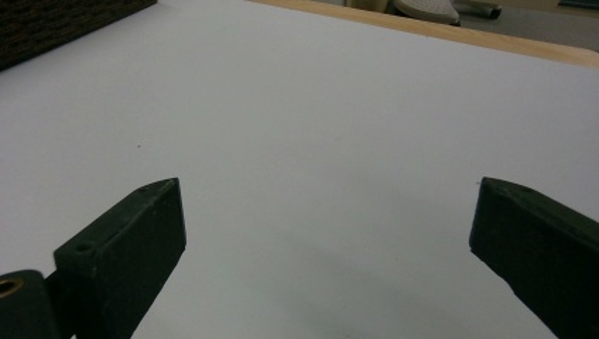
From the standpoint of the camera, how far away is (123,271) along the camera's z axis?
0.066m

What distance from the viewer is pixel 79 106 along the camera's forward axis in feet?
1.012

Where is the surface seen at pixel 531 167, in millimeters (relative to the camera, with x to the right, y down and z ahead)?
(173, -1, 226)

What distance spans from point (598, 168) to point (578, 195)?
0.037 m

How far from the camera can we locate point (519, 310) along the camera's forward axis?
0.161 meters

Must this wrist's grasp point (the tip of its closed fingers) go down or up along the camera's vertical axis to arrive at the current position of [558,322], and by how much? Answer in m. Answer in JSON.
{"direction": "down", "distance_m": 0.029}

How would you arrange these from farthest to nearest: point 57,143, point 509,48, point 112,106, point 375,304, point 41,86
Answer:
point 509,48 > point 41,86 > point 112,106 > point 57,143 > point 375,304

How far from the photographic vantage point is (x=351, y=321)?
16.1 centimetres

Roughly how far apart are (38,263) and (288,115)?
210mm

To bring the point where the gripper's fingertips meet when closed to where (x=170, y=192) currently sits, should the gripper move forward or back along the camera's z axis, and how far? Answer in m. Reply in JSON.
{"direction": "back", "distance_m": 0.027}

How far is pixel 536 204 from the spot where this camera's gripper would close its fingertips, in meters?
0.062

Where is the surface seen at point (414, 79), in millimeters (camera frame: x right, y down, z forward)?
(118, -91, 312)

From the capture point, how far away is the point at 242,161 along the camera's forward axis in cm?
24.4

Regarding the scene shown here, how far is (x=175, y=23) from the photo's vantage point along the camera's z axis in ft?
1.441

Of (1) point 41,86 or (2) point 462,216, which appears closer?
(2) point 462,216

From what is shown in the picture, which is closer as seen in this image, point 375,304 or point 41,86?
point 375,304

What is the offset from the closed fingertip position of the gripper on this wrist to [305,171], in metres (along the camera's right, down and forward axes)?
(-0.004, -0.005, 0.122)

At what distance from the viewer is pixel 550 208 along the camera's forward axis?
7.3 centimetres

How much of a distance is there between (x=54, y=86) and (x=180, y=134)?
0.189 m

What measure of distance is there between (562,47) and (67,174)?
21.90 inches

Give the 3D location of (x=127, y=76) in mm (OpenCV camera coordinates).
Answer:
(-193, -104, 344)

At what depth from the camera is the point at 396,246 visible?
18.9cm

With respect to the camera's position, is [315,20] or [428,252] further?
[315,20]

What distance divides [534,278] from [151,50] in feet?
1.420

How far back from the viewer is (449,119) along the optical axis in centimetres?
26.8

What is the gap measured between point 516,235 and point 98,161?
28.3cm

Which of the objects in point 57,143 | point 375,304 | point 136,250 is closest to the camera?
point 136,250
